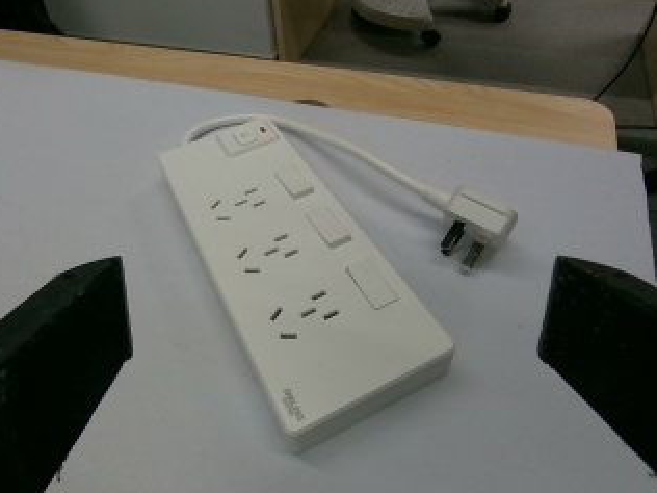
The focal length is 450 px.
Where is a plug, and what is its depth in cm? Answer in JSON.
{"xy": [485, 217], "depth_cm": 24.0}
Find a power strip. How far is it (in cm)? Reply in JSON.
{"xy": [344, 338], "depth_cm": 20.9}
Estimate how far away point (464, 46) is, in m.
1.636
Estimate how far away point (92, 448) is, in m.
0.210
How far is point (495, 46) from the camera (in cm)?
161.7
